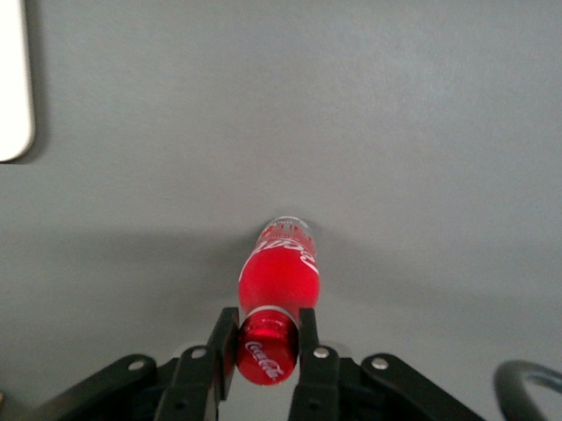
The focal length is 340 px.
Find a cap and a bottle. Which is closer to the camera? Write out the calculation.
Cap: pixel (268, 337), depth: about 12.9 cm
Bottle: pixel (279, 280), depth: about 17.4 cm
Comparison: 12.9 < 17.4
Closer: cap
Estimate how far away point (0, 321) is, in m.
0.350
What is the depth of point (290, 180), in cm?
32.2
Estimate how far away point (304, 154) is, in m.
0.318
